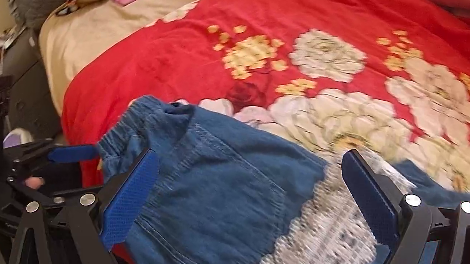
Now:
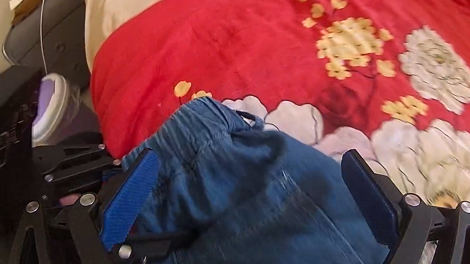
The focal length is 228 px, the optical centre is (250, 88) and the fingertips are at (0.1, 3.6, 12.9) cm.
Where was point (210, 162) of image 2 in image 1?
[153, 125]
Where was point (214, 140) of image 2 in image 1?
[154, 113]
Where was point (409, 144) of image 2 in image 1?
[302, 108]
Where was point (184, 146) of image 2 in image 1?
[136, 121]
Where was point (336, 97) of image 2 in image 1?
[240, 90]
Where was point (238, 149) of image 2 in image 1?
[169, 115]
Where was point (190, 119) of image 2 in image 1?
[138, 105]
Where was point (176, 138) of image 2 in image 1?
[131, 117]
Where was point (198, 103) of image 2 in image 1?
[144, 98]
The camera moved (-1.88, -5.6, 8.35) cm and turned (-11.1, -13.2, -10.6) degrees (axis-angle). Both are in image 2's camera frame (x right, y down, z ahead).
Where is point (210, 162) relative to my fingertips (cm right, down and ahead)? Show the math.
In image 1: (153, 125)
Lens distortion: small
Without the rotation = (153, 125) rotated by (11.1, 13.2, 10.6) degrees = (210, 67)
Disparity in y = 67 - 162 = -95 px
Pixels from centre = 67 - 88 = -21 px
Depth = (focal length * move down - pixels from centre * move ahead) / disparity = (228 * (-5.6) - (-21) * 8.35) / (-95) = (-1276.8 - (-175.35)) / (-95) = -1101.45 / (-95) = 11.6 cm
Right of the camera ~ -2.1 cm
Down from the camera ~ 4.0 cm
Offset = (right, down, depth) - fingertips = (-2.1, 4.0, 11.6) - (0.1, 3.6, 12.9) = (-2.2, 0.4, -1.3) cm
Is that point where the fingertips would close? maybe
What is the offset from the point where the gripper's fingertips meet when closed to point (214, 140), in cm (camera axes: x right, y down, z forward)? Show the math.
In image 1: (154, 113)
Lens distortion: small
Without the rotation = (154, 113) rotated by (11.1, 13.2, 10.6) degrees = (212, 56)
Disparity in y = 56 - 140 = -84 px
Pixels from centre = 56 - 88 = -32 px
Depth = (focal length * move down - pixels from centre * move ahead) / disparity = (228 * (-5.6) - (-32) * 8.35) / (-84) = (-1276.8 - (-267.2)) / (-84) = -1009.6 / (-84) = 12.0 cm
Right of the camera = (x - centre x) * depth / focal length = (214 - 250) * 12.0 / 228 = -1.9 cm
Down from the camera = (y - centre y) * depth / focal length = (140 - 88) * 12.0 / 228 = 2.7 cm
Offset = (right, down, depth) - fingertips = (-1.9, 2.7, 12.0) - (0.1, 3.6, 12.9) = (-2.0, -0.9, -0.9) cm
Is that point where the fingertips would close? maybe
